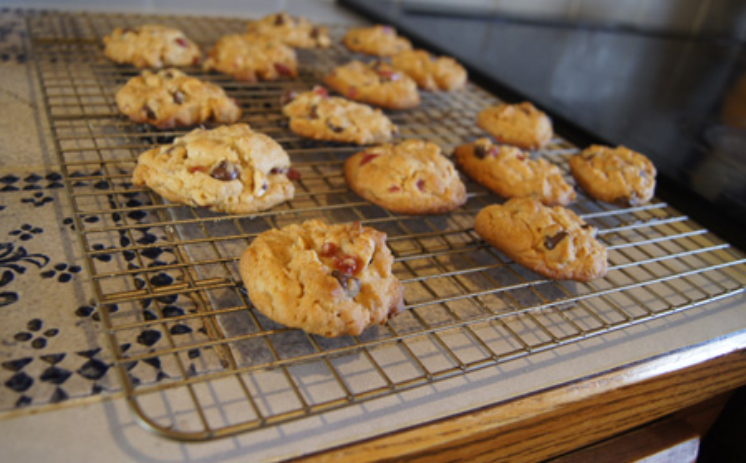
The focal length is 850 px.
Q: Please give distance of the cookie with red fruit bits at column 219, row 170 from the cookie at column 322, row 277. (Unit: inches) No need to be exact.
A: 3 in
Q: Nearer to camera: the cookie with red fruit bits at column 219, row 170, or the cookie at column 322, row 277?
A: The cookie
Q: Tell me the actual length of the cookie with red fruit bits at column 219, row 170. (Unit: inches) No need to be exact.
A: 3 in
